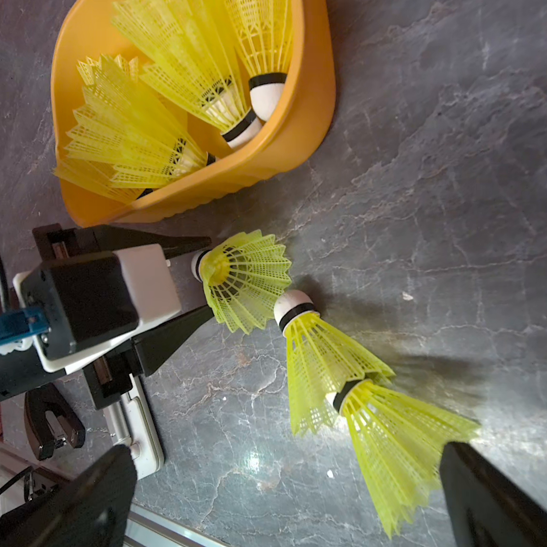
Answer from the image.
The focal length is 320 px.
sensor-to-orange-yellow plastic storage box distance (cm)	17.3
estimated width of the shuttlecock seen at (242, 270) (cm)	6.5
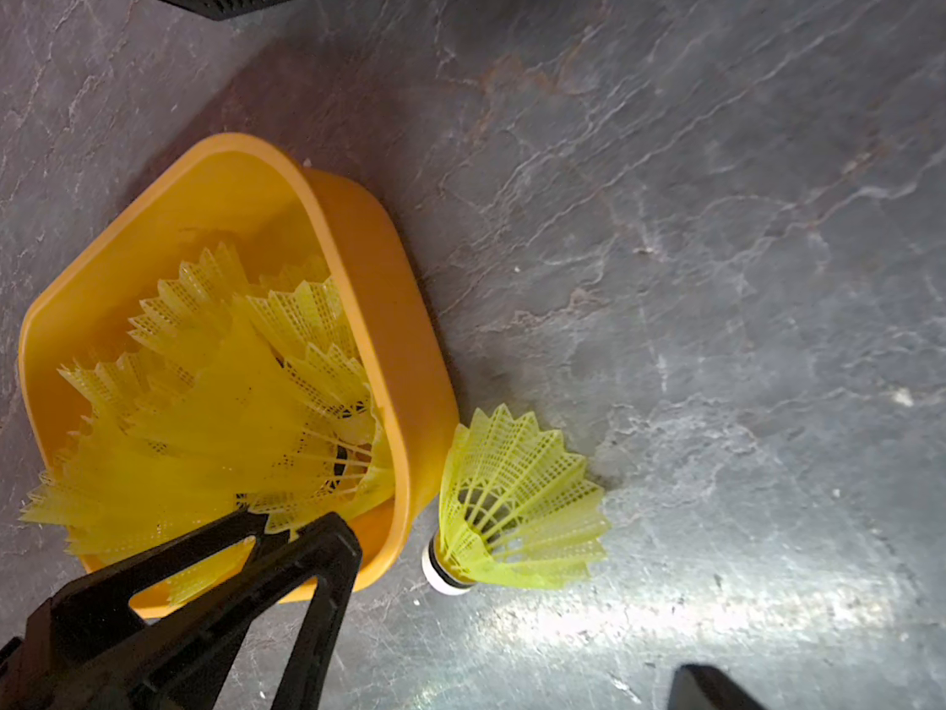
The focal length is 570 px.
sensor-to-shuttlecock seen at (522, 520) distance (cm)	21.3
